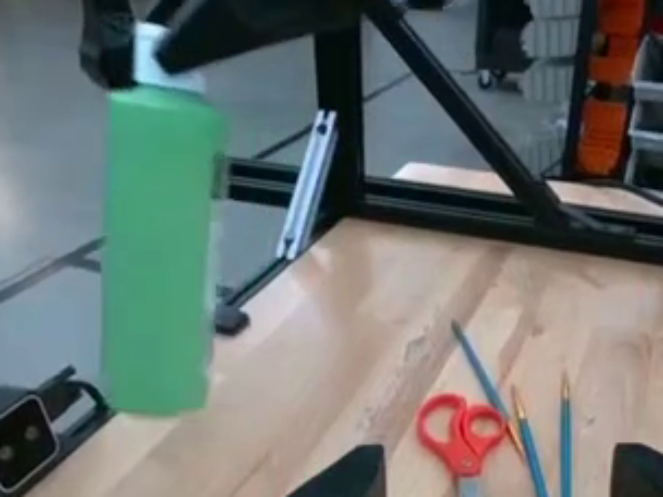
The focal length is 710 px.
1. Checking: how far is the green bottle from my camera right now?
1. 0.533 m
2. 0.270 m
2
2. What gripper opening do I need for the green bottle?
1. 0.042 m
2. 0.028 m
1
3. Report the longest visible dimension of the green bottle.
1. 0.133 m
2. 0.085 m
1
